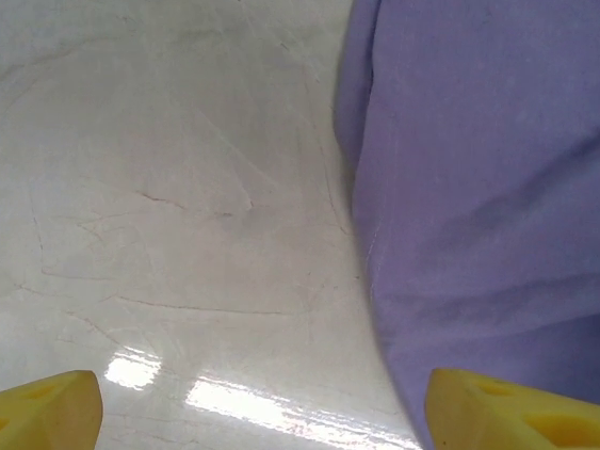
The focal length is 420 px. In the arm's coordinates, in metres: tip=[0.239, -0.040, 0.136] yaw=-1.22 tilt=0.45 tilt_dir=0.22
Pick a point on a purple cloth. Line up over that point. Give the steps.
Purple cloth: pixel (470, 112)
Spot straight below the gripper: (246, 300)
Gap right in the picture ≈ 0.114 m
Gap up in the picture ≈ 0.094 m
Picture right, in the arm's axes = (cos(yaw), sin(yaw)) = (cos(-1.22), sin(-1.22)) = (0.344, -0.939)
Picture up, in the arm's axes = (-sin(yaw), cos(yaw)) = (0.939, 0.344)
Move = gap right * picture right + gap up * picture up = 0.114 * (0.344, -0.939) + 0.094 * (0.939, 0.344) = (0.127, -0.075) m
New position = tip + move = (0.239, -0.040) + (0.127, -0.075) = (0.366, -0.115) m
Length of the move = sqrt(0.127^2 + (-0.075)^2) = 0.147 m
Lined up already (within 0.02 m)? 0.147 >= 0.02, so no
